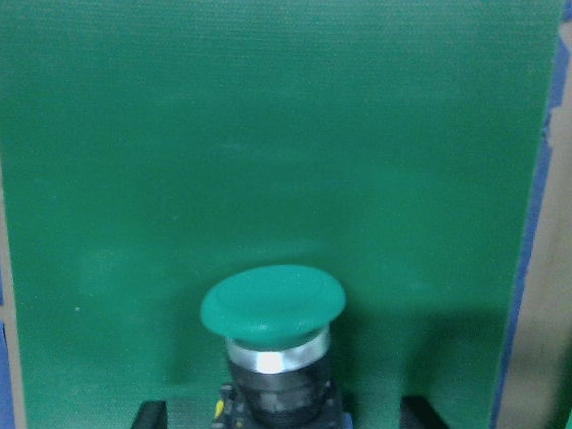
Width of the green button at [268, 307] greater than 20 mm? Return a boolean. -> True
